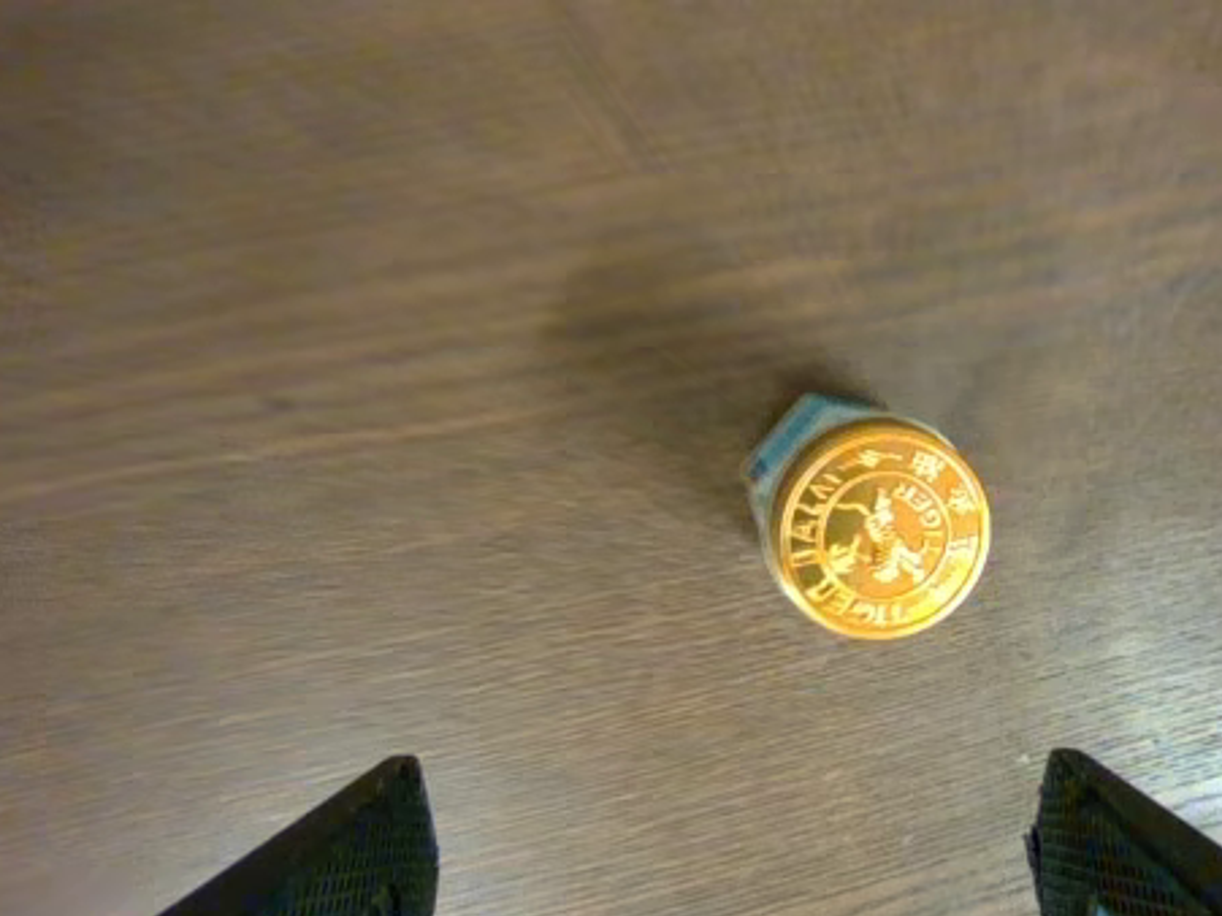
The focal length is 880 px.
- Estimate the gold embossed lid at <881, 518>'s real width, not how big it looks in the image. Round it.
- 4 cm.
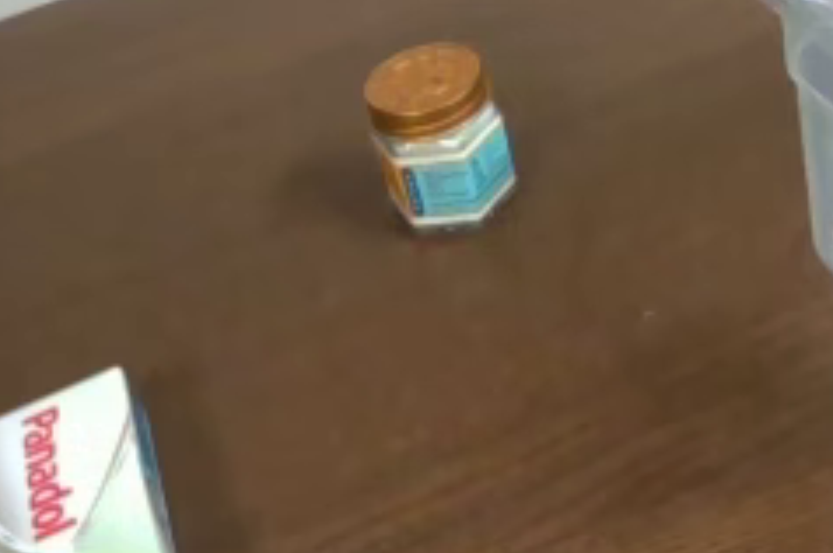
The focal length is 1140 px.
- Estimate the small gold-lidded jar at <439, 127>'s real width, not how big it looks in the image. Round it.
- 4 cm.
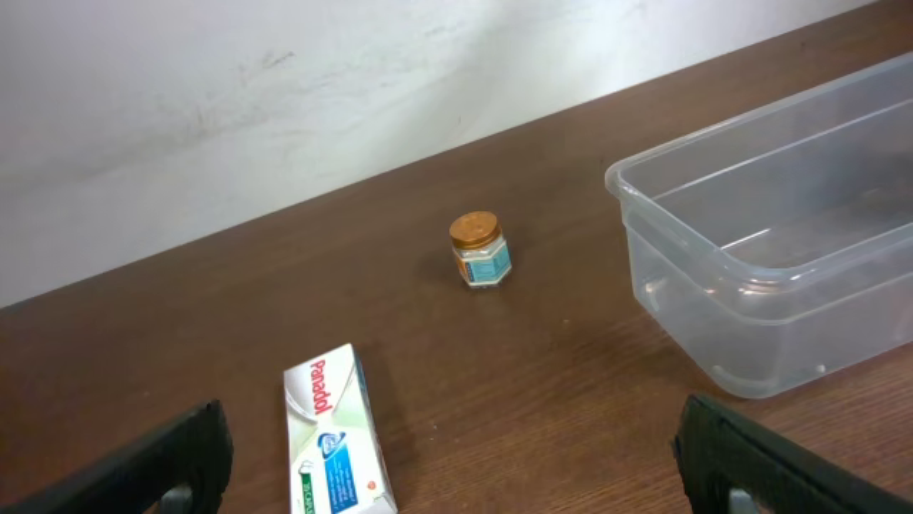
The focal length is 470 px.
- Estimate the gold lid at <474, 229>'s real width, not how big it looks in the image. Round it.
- 4 cm.
